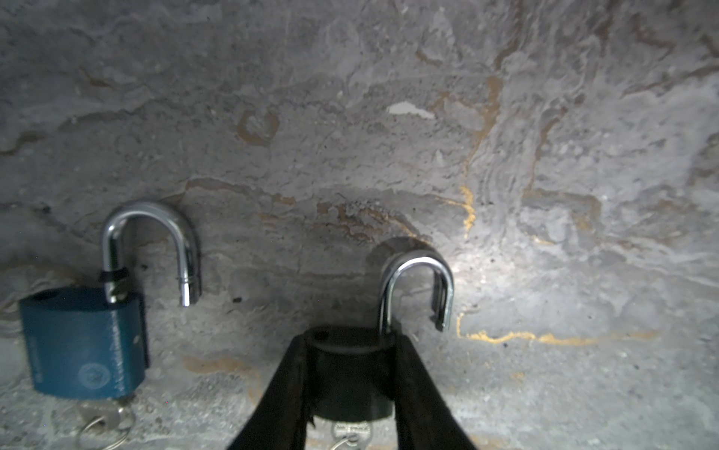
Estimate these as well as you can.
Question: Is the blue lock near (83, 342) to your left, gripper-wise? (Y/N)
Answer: Y

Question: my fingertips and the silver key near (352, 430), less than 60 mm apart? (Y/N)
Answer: Y

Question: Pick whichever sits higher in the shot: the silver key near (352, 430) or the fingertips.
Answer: the fingertips

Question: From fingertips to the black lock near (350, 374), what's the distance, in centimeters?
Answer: 1.7 cm

